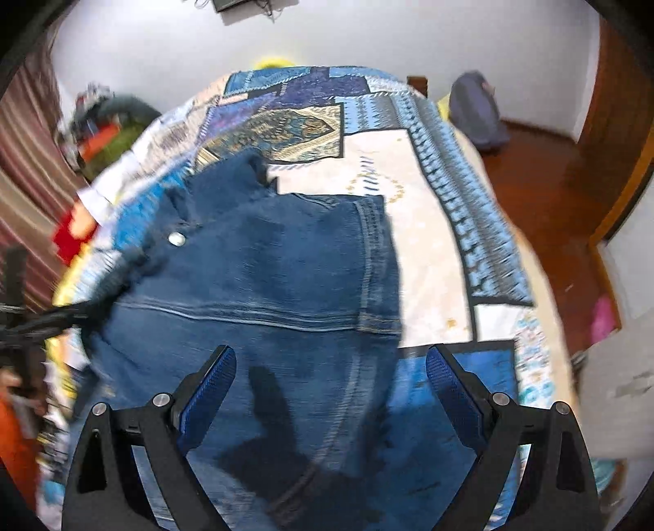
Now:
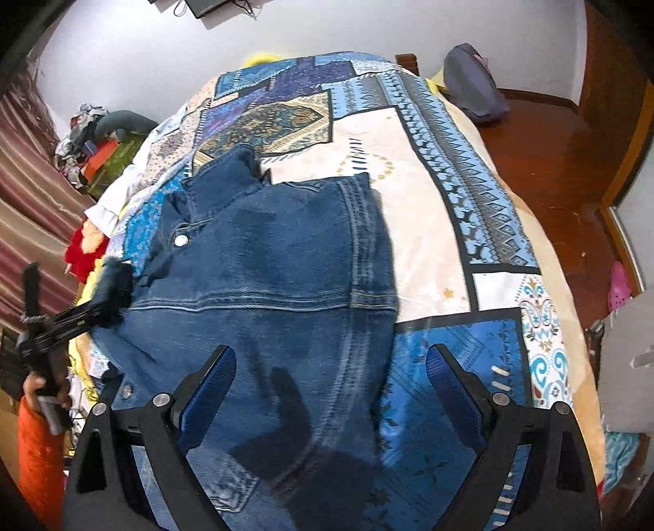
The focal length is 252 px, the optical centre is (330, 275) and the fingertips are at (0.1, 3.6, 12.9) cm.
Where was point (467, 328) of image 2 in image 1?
[466, 357]
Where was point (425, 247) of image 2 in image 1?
[431, 275]
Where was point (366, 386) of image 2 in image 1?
[370, 409]
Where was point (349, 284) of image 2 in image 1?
[358, 307]
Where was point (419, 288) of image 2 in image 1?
[424, 316]
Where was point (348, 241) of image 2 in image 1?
[360, 263]
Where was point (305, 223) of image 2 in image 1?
[315, 239]
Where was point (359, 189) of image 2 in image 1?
[375, 212]
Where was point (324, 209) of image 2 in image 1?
[337, 227]
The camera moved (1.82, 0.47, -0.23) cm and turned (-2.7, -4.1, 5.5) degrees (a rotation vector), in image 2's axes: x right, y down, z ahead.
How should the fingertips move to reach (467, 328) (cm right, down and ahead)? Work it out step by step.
In image 1: (466, 357)
Lens distortion: too large to triangulate
Depth ≈ 14.1 cm
Right of the camera ≈ 8.8 cm
Down from the camera ≈ 3.4 cm
From the fingertips = (right, down, depth) - fingertips = (8.8, 3.4, 14.1) - (0.1, 3.6, 12.9) = (8.7, -0.2, 1.2) cm
Is that point where the fingertips would close? no
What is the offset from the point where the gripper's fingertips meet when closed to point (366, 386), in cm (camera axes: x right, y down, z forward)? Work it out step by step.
In image 1: (370, 409)
Lens distortion: too large to triangulate
Depth ≈ 13.5 cm
Right of the camera ≈ 2.1 cm
Down from the camera ≈ 6.4 cm
From the fingertips = (right, down, depth) - fingertips = (2.1, 6.4, 13.5) - (0.1, 3.6, 12.9) = (2.0, 2.8, 0.6) cm
Is that point where the fingertips would close? no
